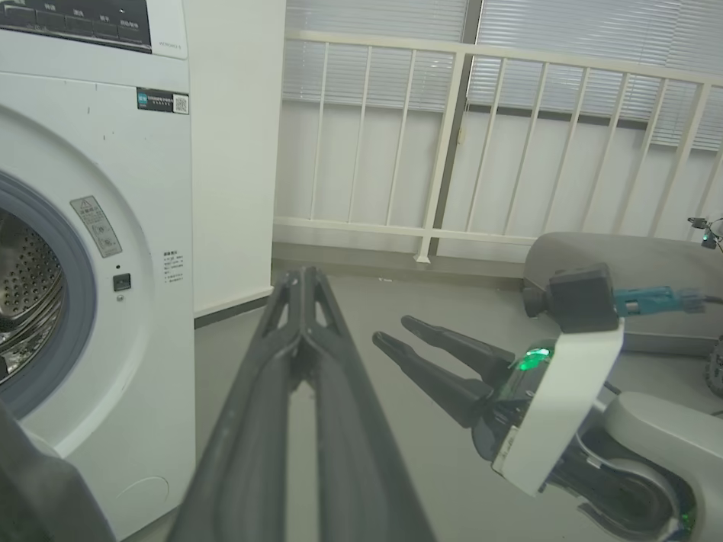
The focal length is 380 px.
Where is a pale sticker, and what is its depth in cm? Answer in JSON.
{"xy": [85, 205], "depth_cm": 44.6}
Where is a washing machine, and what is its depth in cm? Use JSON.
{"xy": [8, 97], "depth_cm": 35.6}
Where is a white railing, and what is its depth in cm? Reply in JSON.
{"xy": [634, 207], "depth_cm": 178.1}
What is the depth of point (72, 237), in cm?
44.5
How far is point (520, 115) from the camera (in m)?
1.73
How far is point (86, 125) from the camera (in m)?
0.41
